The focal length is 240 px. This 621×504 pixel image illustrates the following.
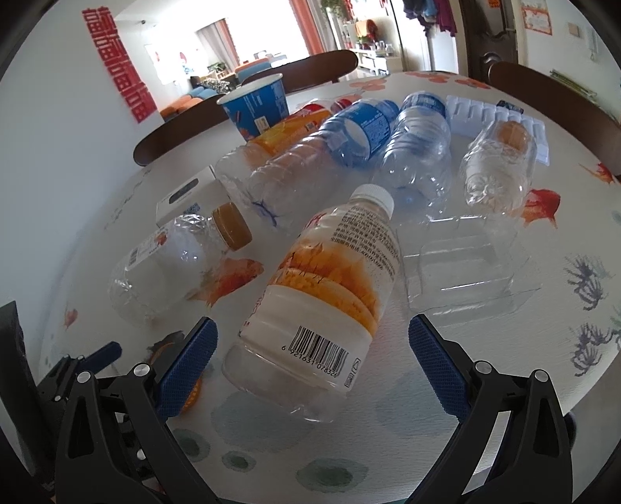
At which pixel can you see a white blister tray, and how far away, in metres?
(465,119), 0.237 metres

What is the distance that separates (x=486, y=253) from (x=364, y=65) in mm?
5103

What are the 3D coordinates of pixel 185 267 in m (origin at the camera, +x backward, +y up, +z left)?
(-0.180, -0.012, 0.104)

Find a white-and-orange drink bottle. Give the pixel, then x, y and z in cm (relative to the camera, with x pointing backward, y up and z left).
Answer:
(326, 295), at (-9.6, -1.8, -0.6)

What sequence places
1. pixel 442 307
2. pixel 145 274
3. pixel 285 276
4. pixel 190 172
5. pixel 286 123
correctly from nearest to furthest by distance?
pixel 285 276 → pixel 442 307 → pixel 145 274 → pixel 286 123 → pixel 190 172

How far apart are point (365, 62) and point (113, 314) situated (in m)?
5.125

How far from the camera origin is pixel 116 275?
0.169 m

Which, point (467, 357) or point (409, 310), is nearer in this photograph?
point (467, 357)

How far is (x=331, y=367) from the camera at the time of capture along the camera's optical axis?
0.088 meters

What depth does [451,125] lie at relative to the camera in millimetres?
248

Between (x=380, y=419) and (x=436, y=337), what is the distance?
0.066m

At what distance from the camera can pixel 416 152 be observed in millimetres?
149

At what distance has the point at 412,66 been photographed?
2.653 meters

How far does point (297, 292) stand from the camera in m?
0.097

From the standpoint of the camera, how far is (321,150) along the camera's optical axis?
0.632 feet

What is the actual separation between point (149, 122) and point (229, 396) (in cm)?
151.6

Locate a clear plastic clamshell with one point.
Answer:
(463,264)

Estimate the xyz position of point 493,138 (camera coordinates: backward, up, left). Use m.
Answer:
(-0.143, 0.097, -0.155)

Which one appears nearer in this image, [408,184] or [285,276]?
[285,276]

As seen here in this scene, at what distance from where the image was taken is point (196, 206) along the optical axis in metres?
0.253
